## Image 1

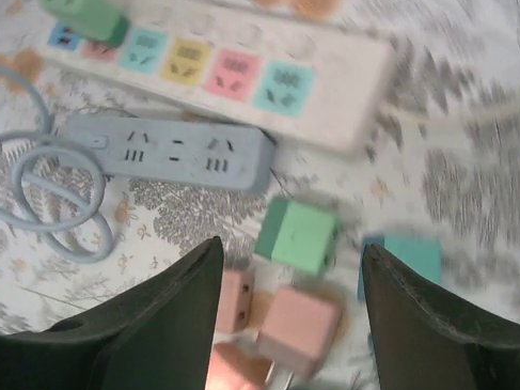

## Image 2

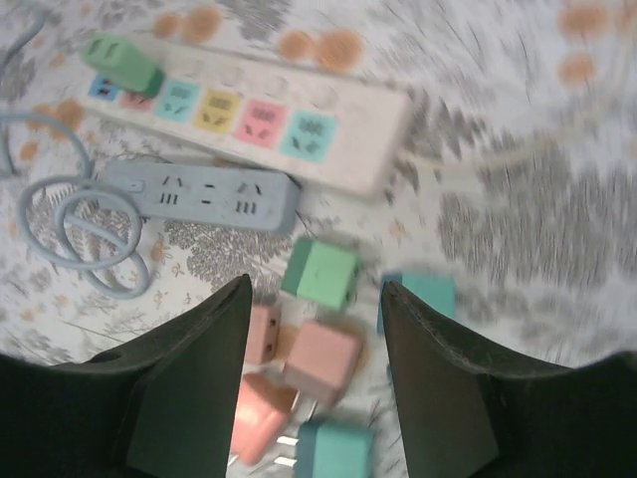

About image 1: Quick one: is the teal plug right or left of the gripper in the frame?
left

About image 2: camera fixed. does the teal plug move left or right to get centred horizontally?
right

